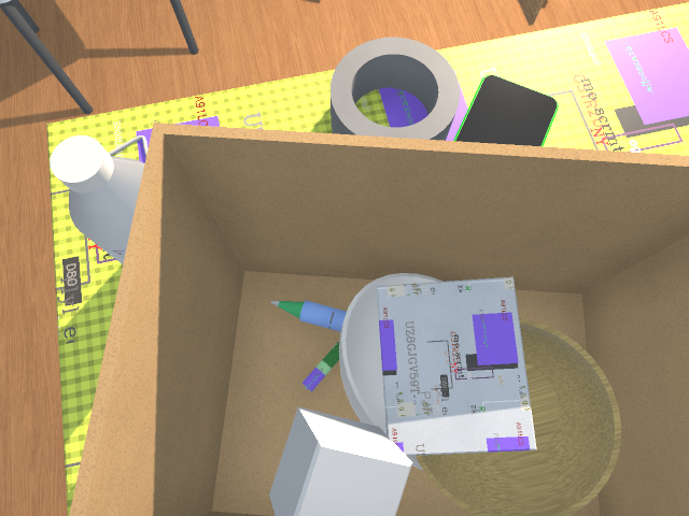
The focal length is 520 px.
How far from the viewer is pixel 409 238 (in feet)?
1.126

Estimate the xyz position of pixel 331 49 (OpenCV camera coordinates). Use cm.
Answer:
(-4.4, -67.0, 165.9)

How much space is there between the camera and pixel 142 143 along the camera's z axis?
19.13 inches

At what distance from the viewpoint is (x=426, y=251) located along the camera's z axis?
0.365 metres

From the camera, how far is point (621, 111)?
0.502 metres

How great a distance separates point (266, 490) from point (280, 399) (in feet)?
0.221

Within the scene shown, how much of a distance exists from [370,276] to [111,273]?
225 mm

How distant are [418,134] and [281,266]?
16.0cm

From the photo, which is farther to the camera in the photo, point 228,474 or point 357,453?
point 228,474

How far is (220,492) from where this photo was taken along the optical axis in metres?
0.388

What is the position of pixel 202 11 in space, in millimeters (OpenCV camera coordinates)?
(-470, -820, 1704)

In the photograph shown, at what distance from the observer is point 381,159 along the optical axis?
0.247 metres

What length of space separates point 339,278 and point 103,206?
0.659 feet

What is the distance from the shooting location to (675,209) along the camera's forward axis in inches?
10.89

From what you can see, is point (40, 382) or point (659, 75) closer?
point (659, 75)

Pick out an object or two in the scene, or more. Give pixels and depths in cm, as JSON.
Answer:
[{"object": "box", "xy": [454, 368], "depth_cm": 25.5}, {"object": "block", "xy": [338, 469], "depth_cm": 21.6}, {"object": "battery", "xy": [322, 369], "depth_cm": 40.8}]

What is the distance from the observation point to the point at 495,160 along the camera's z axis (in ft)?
0.792

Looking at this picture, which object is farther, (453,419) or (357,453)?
(453,419)
